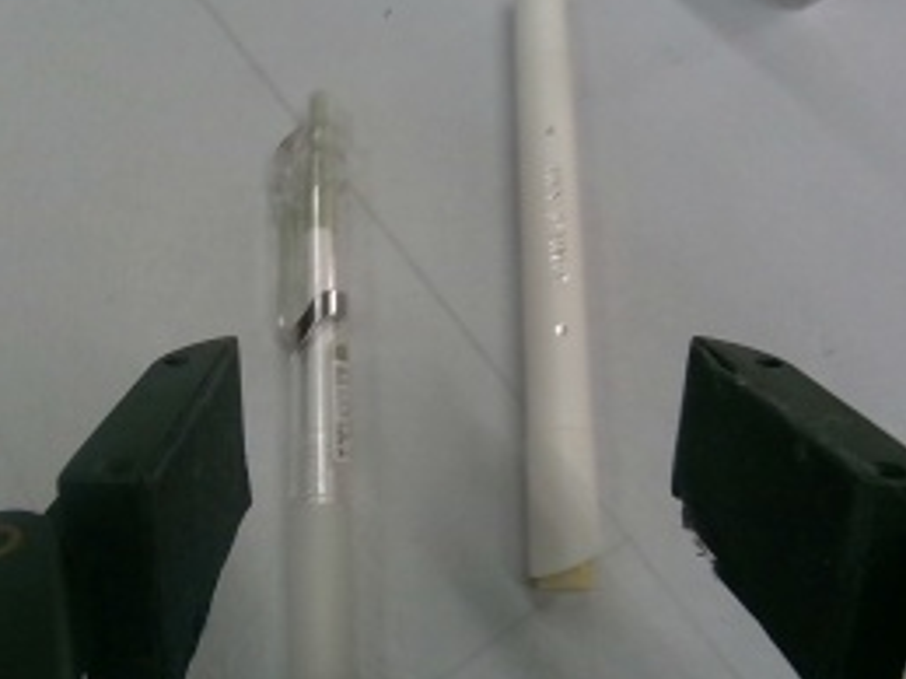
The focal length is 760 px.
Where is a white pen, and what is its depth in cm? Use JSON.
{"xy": [550, 253], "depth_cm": 15.5}
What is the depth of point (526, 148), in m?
0.169
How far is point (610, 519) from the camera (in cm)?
14.7
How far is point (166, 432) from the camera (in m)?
0.075
